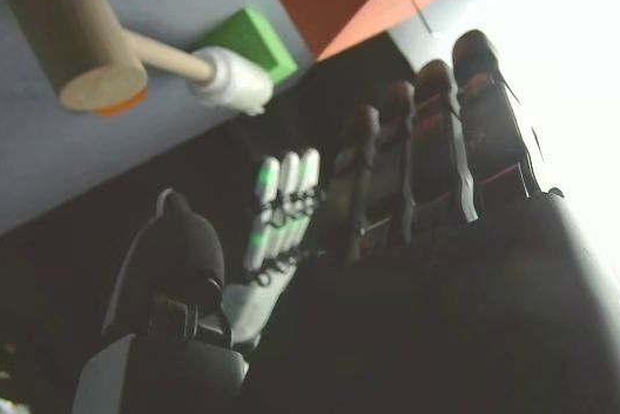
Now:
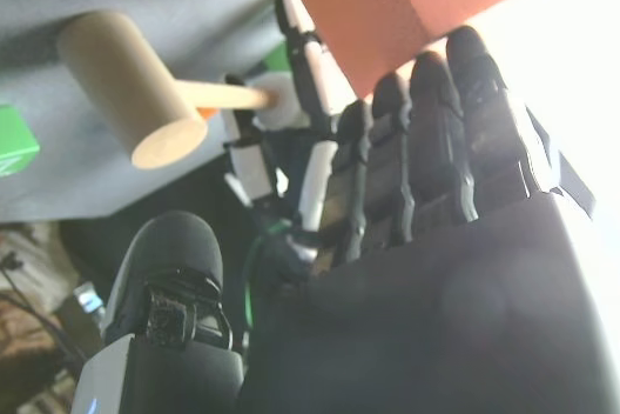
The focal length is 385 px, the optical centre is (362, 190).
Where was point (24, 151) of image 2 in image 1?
out of view
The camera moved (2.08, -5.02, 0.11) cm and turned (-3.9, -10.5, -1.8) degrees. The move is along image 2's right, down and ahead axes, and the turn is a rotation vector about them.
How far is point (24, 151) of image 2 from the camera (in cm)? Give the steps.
Same point in image 1: out of view, so can't triangulate
Estimated depth ≈ 21.7 cm
